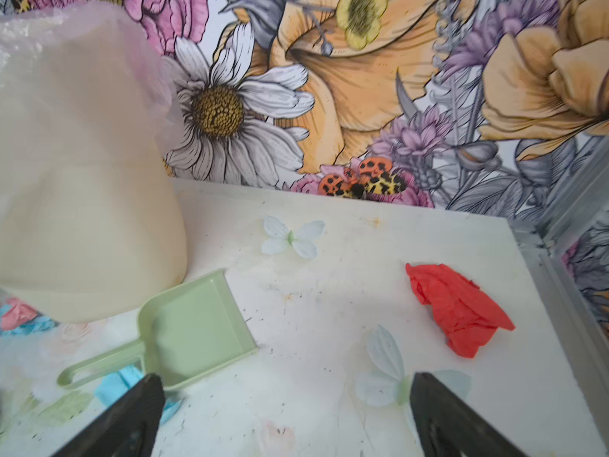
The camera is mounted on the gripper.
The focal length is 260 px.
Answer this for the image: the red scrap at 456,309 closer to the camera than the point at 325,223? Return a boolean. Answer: true
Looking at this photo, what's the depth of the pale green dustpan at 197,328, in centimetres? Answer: roughly 30.5 cm
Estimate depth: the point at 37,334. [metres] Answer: roughly 0.296 m
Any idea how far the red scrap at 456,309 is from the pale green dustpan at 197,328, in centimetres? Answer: roughly 31.1 cm
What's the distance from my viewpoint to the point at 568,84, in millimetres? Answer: roughly 340 mm
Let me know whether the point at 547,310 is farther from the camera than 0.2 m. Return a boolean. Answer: true
